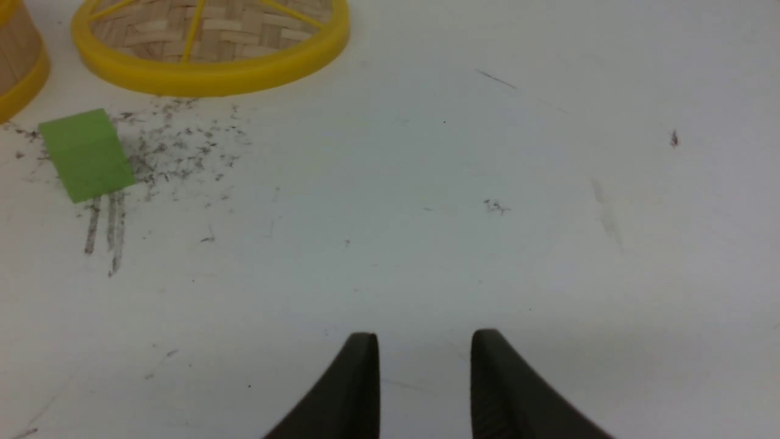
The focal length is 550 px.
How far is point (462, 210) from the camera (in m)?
0.316
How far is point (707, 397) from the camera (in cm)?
23.7
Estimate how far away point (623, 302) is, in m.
0.273
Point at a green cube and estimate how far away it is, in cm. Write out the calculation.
Location: (85, 152)
Edges: (71, 116), (103, 194)
Apparent size = sqrt((103 - 71)**2 + (194 - 116)**2) = 84 px
Physical size ~ 4.6 cm
Depth = focal length * physical size / apparent size = 550 * 4.6 / 84 = 30.1 cm
